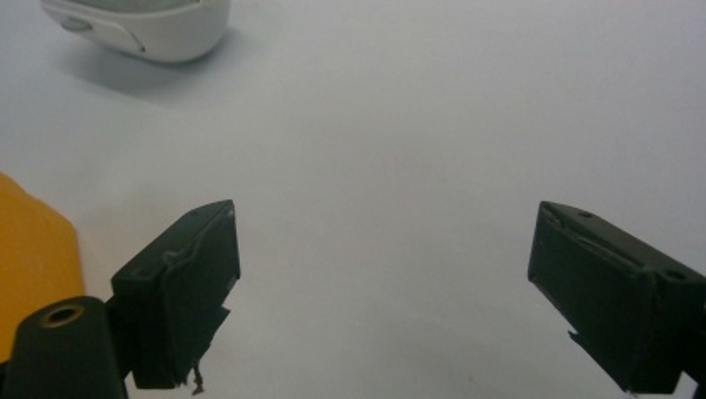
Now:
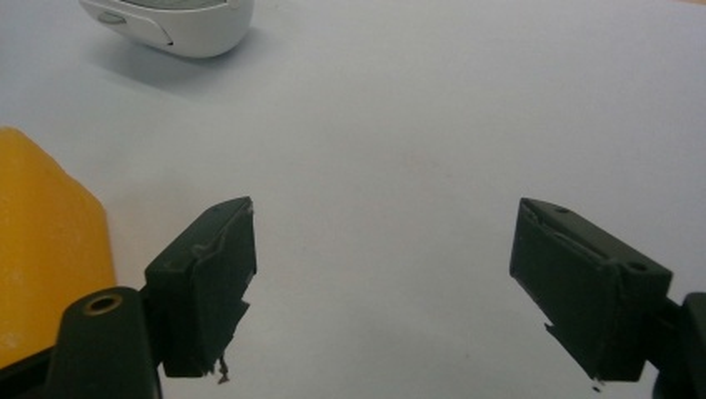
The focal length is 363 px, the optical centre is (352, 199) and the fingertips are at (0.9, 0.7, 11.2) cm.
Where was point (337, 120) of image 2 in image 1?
[323, 123]
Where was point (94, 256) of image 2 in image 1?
[59, 282]
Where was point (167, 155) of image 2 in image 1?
[142, 167]
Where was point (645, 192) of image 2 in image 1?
[652, 190]
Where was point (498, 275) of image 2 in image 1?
[508, 279]
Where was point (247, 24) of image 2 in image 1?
[224, 24]
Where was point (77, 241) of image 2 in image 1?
[37, 268]
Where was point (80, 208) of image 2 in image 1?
[43, 230]
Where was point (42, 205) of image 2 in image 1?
out of view
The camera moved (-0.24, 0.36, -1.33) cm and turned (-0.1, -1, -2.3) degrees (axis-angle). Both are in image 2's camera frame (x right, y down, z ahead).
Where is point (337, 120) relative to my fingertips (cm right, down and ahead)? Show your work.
In image 1: (323, 123)
Lens distortion: small
With the camera's turn undone = (323, 123) rotated by (0.1, 1, 2.3) degrees = (332, 121)
Disparity in x = 332 - 337 = -5 px, too small to triangulate
Estimated depth ≈ 23.8 cm
Right of the camera = (x - centre x) × depth / focal length = (337 - 352) × 23.8 / 363 = -1.0 cm
Down from the camera = (y - centre y) × depth / focal length = (120 - 199) × 23.8 / 363 = -5.2 cm
Offset = (right, down, depth) - fingertips = (-1.0, -5.2, 23.8) - (0.9, 0.7, 11.2) = (-1.9, -5.9, 12.6) cm
Would closing now pinch that exact spot? no
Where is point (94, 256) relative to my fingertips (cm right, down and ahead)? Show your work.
In image 1: (59, 282)
Lens distortion: small
With the camera's turn undone = (59, 282) rotated by (0.1, 1, 2.3) degrees = (66, 269)
Disparity in x = 66 - 94 = -28 px
Pixels from centre = 66 - 352 = -286 px
Depth = (focal length × move right - pixels from centre × move ahead) / disparity = (363 × (-0.24) - (-286) × (-1.33)) / (-28) = (-87.12 - 380.38) / (-28) = -467.5 / (-28) = 16.7 cm
Right of the camera ≈ -12.0 cm
Down from the camera ≈ 2.7 cm
Offset = (right, down, depth) - fingertips = (-12.0, 2.7, 16.7) - (0.9, 0.7, 11.2) = (-12.9, 2.0, 5.5) cm
Would closing now pinch that exact spot? no
